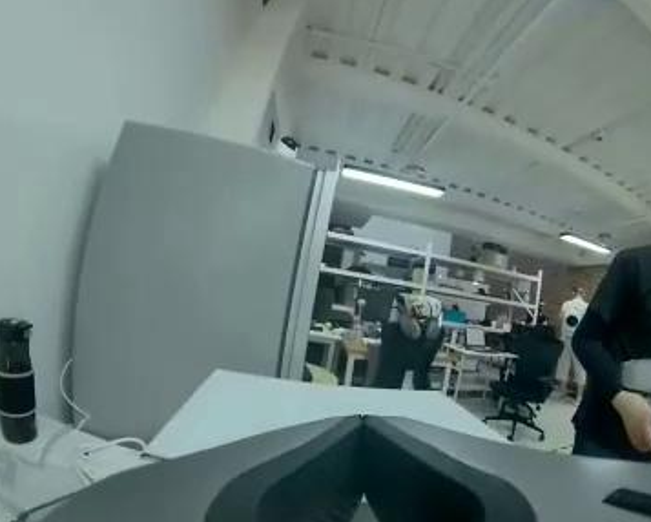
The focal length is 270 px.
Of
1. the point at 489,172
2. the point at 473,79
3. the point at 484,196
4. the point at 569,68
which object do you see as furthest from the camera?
the point at 484,196

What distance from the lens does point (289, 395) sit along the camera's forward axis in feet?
1.38

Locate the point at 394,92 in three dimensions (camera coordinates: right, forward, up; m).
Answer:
(0.526, 2.015, 1.388)

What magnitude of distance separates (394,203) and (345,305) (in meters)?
1.74

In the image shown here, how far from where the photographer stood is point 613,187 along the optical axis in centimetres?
210.4

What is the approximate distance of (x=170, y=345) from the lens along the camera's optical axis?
1.907 ft

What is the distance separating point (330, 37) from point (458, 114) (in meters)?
1.20

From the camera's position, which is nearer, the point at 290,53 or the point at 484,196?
the point at 290,53

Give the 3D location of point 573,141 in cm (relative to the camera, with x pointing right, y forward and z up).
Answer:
(231.8, 190.1, 119.8)

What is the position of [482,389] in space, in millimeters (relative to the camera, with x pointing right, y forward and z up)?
(2289, 3447, -1934)

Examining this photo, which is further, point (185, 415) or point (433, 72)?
point (433, 72)

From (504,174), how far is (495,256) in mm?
1254

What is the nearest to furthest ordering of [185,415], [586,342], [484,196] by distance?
[185,415] → [586,342] → [484,196]

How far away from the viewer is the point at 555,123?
1.80m

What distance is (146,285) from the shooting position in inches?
22.66

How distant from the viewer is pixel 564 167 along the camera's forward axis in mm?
2074

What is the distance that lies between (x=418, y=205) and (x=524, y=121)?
2.13m

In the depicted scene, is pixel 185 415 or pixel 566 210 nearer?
pixel 185 415

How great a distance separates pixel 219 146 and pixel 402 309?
1707mm

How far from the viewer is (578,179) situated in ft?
6.97

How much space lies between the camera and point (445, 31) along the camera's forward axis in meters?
1.43

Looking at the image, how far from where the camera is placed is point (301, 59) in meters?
1.87

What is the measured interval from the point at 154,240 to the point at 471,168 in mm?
3460
